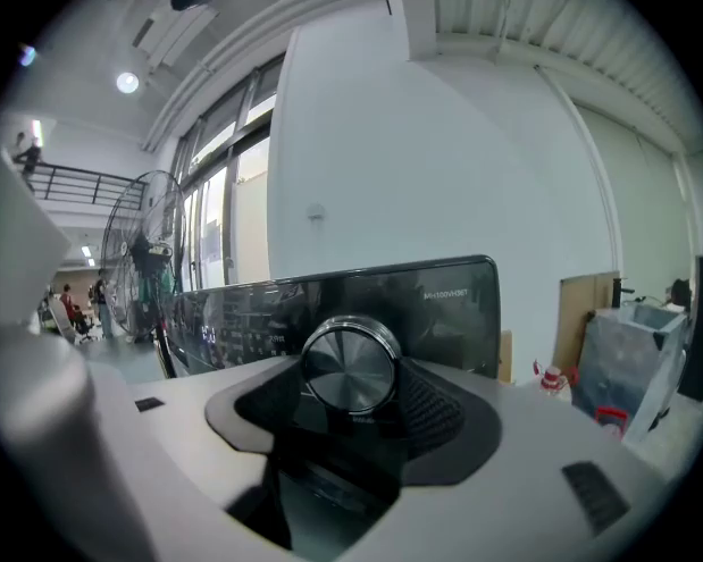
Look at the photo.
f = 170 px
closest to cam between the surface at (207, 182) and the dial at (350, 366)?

The dial at (350, 366) sits closer.

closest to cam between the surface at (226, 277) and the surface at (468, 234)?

The surface at (468, 234) sits closer.

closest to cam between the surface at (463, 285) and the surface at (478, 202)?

The surface at (463, 285) sits closer.

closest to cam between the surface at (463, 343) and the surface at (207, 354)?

The surface at (463, 343) sits closer.

